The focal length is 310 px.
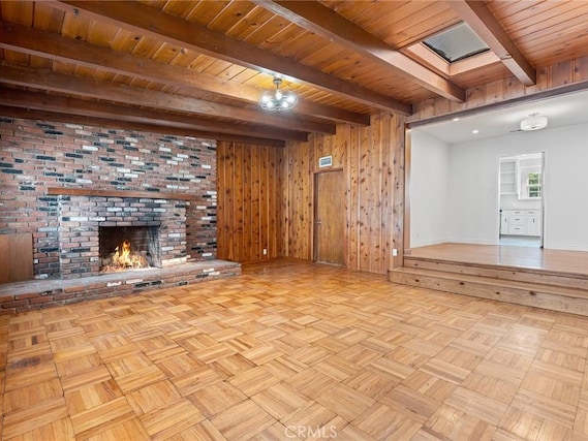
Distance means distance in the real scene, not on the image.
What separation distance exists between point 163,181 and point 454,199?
5.93 metres

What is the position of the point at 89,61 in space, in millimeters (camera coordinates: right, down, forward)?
(-1788, -1389, 2683)

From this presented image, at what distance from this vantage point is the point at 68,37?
258 cm

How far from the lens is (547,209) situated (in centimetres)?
567

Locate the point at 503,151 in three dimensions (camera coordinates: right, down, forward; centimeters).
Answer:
(410, -135, 616)

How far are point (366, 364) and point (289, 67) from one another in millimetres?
2721

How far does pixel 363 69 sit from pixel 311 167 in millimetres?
3000

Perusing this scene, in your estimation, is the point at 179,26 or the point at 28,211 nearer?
the point at 179,26

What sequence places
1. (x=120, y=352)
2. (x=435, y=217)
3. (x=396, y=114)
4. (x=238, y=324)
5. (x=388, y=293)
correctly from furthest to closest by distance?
1. (x=435, y=217)
2. (x=396, y=114)
3. (x=388, y=293)
4. (x=238, y=324)
5. (x=120, y=352)

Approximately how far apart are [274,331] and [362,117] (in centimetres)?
379

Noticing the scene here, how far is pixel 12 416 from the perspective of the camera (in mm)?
1591

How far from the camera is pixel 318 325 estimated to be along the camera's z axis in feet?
9.36

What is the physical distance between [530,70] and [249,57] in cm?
299

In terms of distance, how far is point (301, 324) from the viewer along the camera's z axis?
2883 mm

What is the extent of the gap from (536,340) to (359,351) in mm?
1488

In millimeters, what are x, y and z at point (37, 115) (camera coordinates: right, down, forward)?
(-3403, -1398, 4065)

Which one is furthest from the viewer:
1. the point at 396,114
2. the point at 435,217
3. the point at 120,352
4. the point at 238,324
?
the point at 435,217

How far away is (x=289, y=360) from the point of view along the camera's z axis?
220cm

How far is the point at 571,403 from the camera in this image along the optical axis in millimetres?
1726

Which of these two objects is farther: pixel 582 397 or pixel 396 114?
pixel 396 114

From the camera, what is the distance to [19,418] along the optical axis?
158cm

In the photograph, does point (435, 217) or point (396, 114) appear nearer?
point (396, 114)

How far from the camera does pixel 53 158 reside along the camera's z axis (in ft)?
13.8
